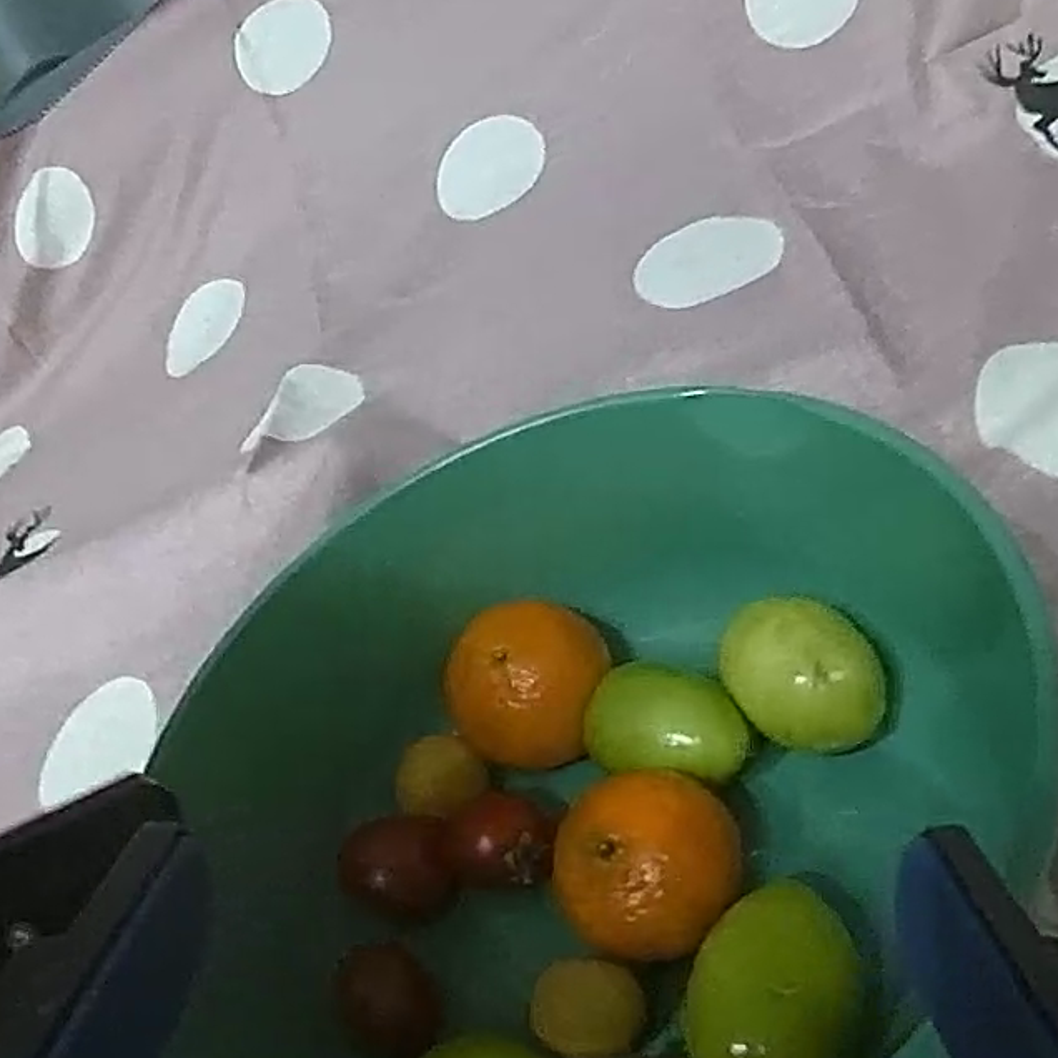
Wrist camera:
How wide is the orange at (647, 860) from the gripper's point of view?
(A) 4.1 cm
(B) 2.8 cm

A

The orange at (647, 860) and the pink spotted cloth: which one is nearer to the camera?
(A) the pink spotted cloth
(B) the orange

B

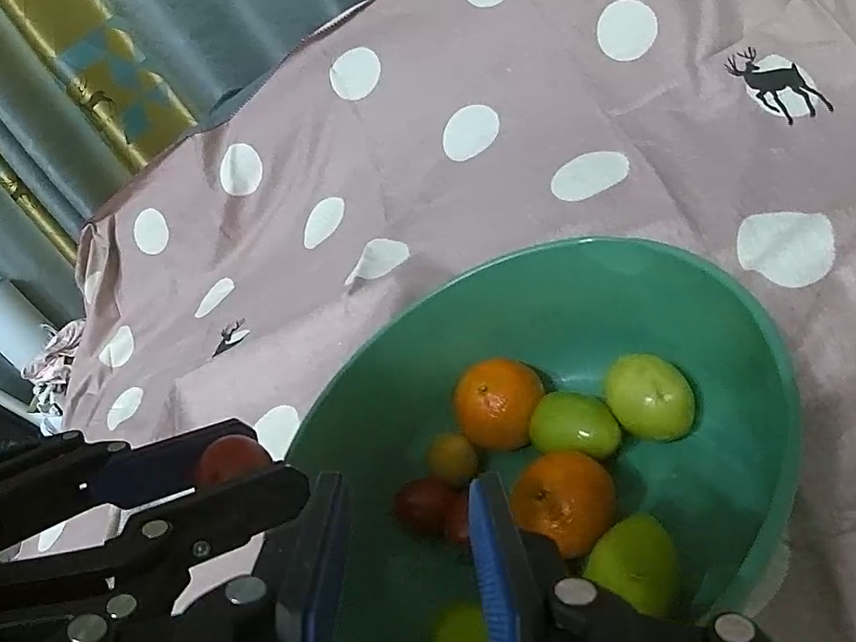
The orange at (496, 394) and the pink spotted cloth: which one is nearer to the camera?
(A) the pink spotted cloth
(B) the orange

B

